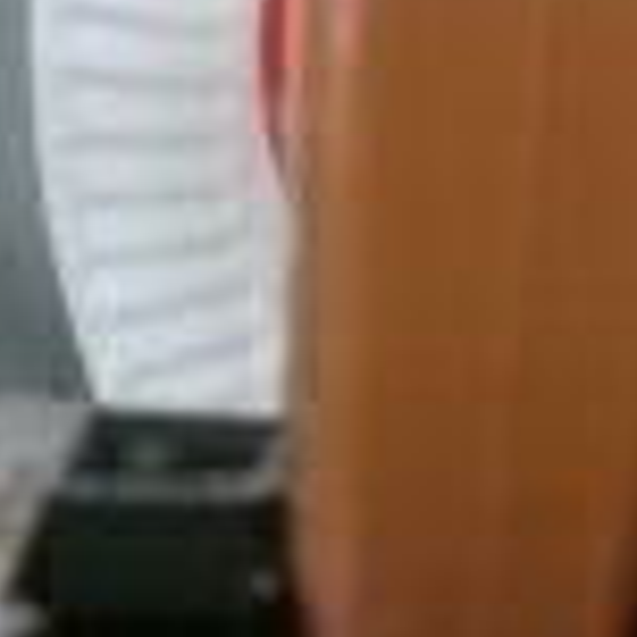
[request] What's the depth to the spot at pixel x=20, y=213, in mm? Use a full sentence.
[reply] From where the picture was taken, the spot at pixel x=20, y=213 is about 223 millimetres away.
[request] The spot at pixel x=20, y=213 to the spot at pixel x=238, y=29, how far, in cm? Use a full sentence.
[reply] The actual distance between the spot at pixel x=20, y=213 and the spot at pixel x=238, y=29 is close to 6.2 centimetres.
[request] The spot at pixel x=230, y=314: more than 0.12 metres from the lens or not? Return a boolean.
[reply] True
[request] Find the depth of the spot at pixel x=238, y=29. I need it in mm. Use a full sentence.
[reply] From where the picture was taken, the spot at pixel x=238, y=29 is about 181 millimetres away.
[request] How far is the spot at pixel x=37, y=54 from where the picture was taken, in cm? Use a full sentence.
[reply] The spot at pixel x=37, y=54 is at a depth of 18.9 centimetres.
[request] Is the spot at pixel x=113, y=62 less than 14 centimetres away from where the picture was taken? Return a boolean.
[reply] False
